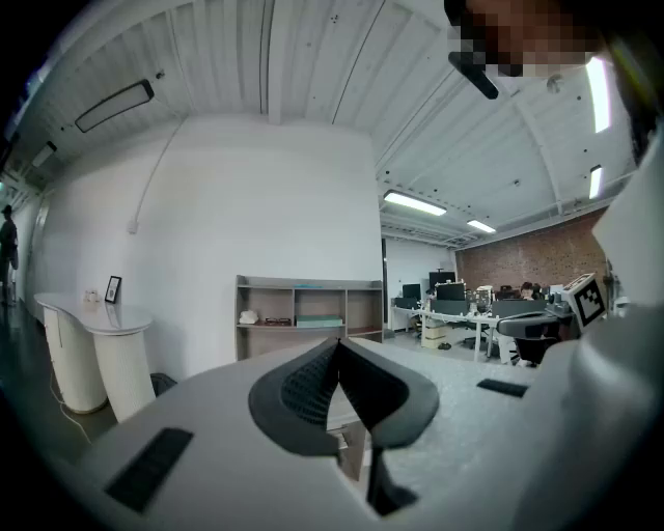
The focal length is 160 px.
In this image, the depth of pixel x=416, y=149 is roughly 155.8cm.
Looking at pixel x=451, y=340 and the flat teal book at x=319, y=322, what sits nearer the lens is the flat teal book at x=319, y=322.
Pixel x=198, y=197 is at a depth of 83.7cm.
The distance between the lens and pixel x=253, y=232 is 92.5cm.
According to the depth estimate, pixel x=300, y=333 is 92.1cm from the camera.
